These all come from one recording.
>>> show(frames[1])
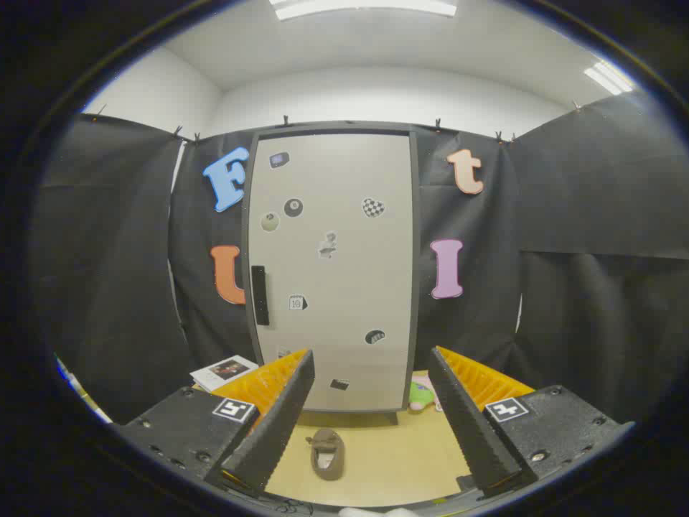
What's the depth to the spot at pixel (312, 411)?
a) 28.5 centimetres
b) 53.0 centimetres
b)

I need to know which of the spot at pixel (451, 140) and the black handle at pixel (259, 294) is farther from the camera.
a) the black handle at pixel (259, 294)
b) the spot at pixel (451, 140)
b)

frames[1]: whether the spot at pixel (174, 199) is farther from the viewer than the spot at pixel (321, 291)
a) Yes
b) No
a)

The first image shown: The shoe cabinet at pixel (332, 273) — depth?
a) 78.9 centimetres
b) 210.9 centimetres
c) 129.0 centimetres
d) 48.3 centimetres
d)

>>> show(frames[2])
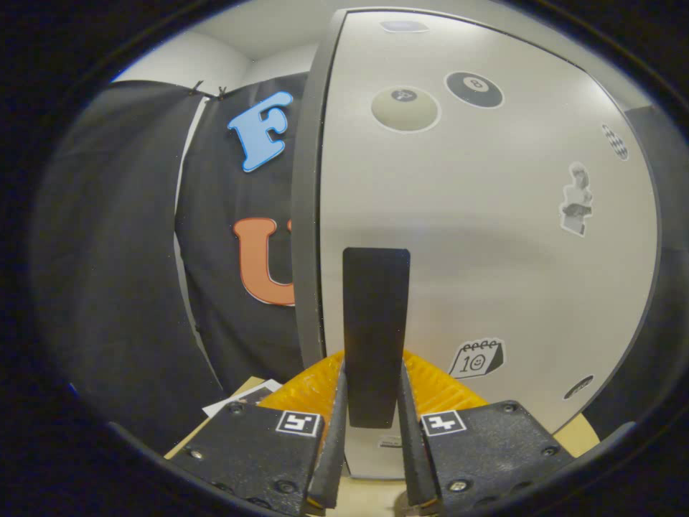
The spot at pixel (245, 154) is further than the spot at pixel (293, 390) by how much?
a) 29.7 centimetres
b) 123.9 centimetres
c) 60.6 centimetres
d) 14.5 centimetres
c)

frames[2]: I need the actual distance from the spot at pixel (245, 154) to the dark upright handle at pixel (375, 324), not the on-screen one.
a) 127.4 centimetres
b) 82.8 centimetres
b)

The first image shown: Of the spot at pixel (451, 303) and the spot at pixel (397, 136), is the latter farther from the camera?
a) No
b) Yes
a)

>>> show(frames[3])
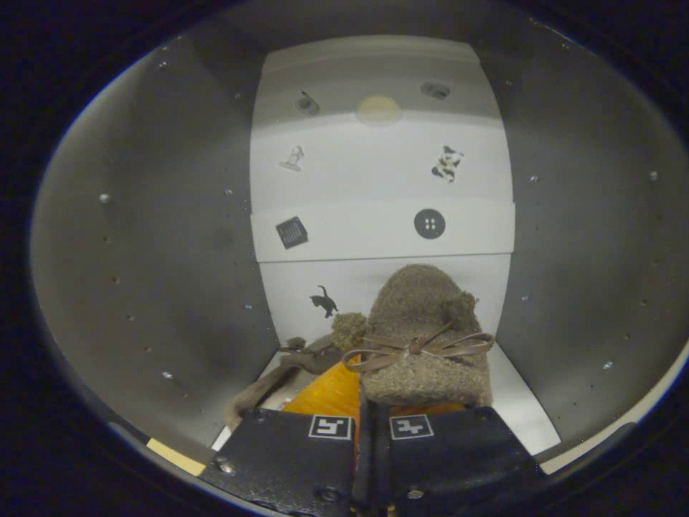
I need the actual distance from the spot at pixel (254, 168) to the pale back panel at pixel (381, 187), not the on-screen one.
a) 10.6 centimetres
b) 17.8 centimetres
b)

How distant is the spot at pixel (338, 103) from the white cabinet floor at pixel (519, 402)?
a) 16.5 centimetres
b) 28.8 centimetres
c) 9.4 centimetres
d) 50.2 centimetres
d)

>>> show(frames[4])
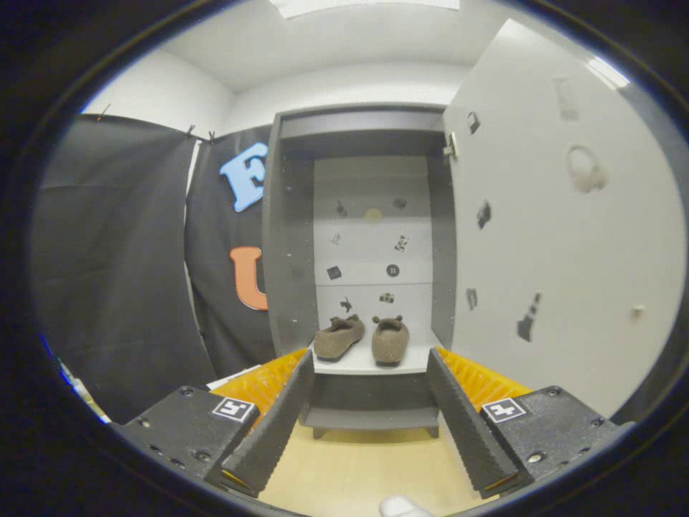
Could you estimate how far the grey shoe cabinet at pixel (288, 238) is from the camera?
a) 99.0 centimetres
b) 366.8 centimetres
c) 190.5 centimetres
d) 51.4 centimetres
d)

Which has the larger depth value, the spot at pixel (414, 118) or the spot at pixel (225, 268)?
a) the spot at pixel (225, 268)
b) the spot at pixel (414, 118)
a)

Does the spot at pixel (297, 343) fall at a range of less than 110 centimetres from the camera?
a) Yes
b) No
a)

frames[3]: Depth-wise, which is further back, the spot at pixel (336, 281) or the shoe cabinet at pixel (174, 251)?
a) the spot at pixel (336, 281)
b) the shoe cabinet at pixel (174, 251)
a)

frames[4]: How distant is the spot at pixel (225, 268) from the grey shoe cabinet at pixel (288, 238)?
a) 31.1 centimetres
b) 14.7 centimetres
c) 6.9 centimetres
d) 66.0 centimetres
d)

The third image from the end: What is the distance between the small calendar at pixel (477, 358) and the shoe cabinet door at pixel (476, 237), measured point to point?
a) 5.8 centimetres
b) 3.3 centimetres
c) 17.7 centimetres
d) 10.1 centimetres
d)

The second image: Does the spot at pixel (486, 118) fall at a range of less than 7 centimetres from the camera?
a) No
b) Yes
a)

